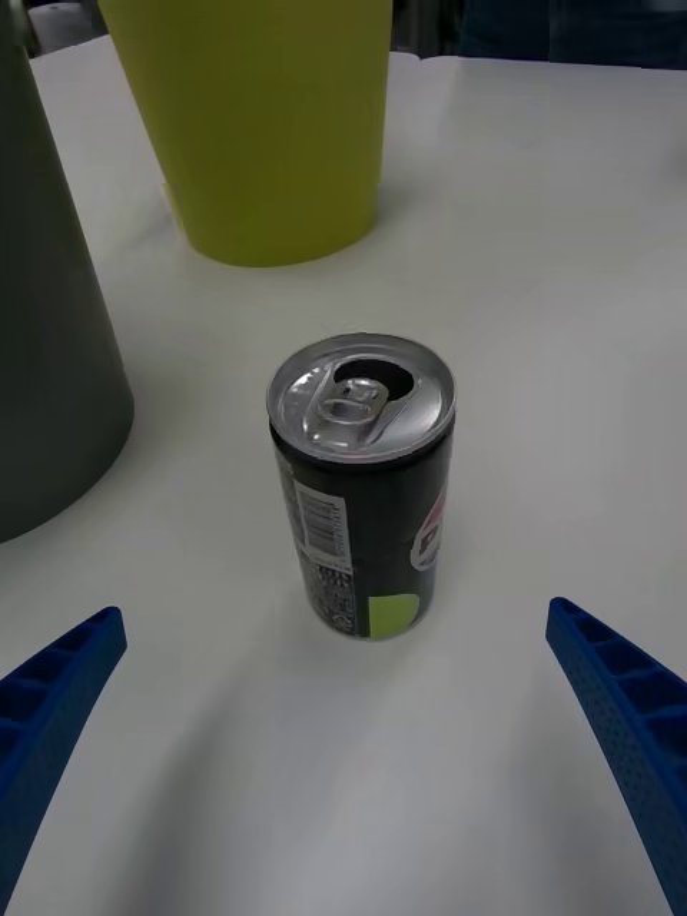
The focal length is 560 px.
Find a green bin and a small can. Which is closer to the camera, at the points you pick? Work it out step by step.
Green bin: pixel (258, 130), depth ~ 33.4 cm
Small can: pixel (362, 487), depth ~ 14.6 cm
Comparison: 14.6 < 33.4
Closer: small can
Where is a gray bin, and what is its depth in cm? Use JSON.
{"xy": [43, 331], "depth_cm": 22.3}
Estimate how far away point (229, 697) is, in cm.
20.4
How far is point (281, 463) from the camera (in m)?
0.158
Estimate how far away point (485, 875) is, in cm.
16.4
